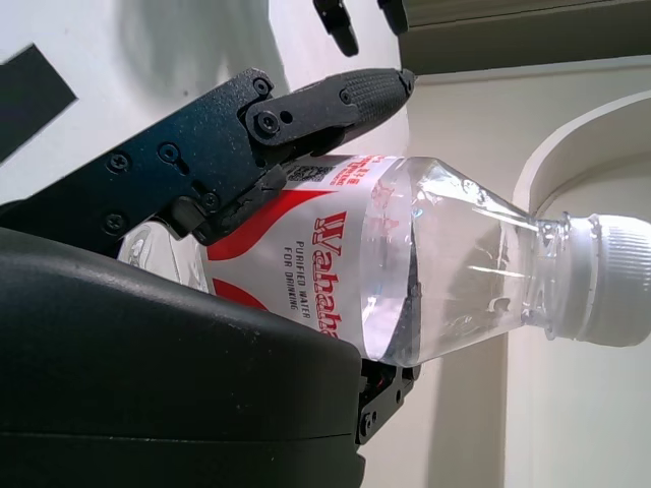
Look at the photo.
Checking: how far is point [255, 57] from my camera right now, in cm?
about 38.3 centimetres
